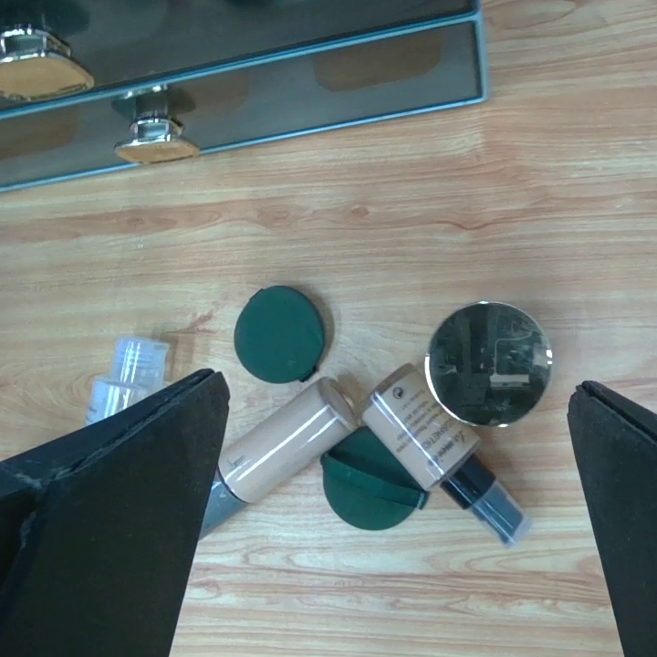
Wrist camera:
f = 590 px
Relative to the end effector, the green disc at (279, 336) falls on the left.
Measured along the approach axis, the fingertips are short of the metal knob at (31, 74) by 12.3 centimeters.
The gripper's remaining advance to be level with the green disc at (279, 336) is 11.4 centimeters.
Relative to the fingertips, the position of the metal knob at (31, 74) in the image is higher.
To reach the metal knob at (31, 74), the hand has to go left.
